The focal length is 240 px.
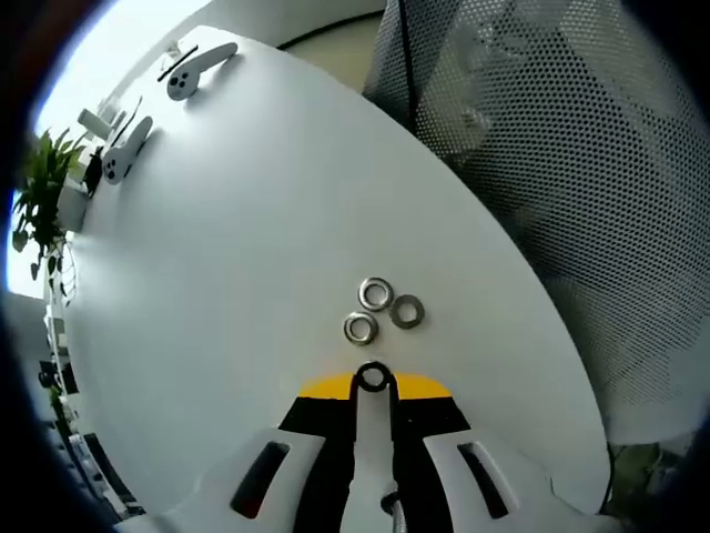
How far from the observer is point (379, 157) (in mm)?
142

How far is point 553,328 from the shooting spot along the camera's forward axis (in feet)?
0.378

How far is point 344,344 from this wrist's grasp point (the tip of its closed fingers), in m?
0.015

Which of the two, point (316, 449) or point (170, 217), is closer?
point (316, 449)

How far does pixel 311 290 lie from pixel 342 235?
0.037 m

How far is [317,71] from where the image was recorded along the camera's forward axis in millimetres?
165

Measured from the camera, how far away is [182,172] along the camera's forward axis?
0.554ft

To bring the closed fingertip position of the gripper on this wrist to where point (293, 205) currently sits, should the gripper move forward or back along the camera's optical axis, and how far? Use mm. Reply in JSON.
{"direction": "forward", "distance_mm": 20}

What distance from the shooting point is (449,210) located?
133 mm

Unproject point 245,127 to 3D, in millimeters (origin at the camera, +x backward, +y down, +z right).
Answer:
(-164, -131, -113)

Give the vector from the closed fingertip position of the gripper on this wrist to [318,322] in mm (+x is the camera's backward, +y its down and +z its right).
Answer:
(-9, -20, -27)

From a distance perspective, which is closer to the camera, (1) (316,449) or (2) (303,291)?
(1) (316,449)

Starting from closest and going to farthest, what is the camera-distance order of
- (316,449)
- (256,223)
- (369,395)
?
1. (316,449)
2. (369,395)
3. (256,223)

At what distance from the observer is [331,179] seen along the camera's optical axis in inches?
5.68

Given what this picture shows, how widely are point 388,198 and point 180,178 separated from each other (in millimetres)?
214

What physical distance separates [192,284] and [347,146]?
15.9 cm

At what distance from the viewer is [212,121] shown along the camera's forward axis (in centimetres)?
17.5

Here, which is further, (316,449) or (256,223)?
(256,223)

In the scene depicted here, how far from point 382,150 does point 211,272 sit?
5.92 inches

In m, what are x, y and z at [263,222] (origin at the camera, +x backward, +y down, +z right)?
(-0.146, -0.033, -0.072)

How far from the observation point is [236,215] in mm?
150

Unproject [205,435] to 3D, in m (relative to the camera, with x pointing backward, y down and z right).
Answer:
(-0.130, 0.146, -0.145)

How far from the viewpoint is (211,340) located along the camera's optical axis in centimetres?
14.0

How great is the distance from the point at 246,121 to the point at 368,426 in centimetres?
26.5

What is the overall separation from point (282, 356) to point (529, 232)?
17.9 centimetres

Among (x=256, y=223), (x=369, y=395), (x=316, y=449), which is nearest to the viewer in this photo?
(x=316, y=449)

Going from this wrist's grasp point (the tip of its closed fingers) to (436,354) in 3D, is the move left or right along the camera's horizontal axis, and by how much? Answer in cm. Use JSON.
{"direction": "right", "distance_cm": 4.0}
